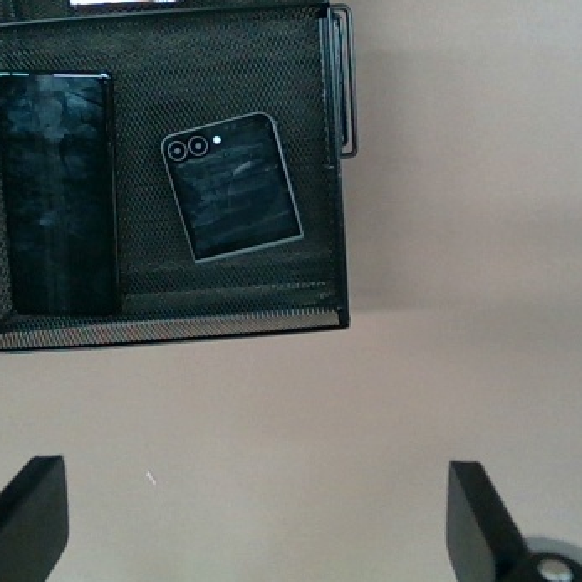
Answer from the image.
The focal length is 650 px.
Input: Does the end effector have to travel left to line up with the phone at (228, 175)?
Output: Yes.
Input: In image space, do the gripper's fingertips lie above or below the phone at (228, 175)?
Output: Below.
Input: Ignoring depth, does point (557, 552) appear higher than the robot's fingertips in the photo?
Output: No.
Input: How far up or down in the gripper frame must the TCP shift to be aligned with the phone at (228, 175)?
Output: Up: 72 mm.
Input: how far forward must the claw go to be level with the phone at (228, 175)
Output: 249 mm.
